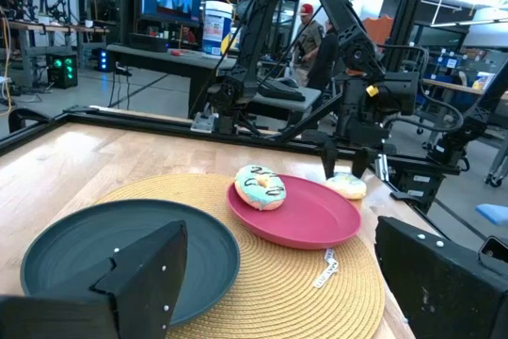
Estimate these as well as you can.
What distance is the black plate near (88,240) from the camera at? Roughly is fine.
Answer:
32 centimetres
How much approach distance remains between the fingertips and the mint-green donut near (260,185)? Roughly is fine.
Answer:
32 centimetres
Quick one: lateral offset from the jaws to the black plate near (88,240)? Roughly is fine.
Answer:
18 centimetres to the left
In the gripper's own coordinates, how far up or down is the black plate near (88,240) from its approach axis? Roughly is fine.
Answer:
12 centimetres down
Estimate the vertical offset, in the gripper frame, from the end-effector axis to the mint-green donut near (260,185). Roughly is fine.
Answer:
12 centimetres down
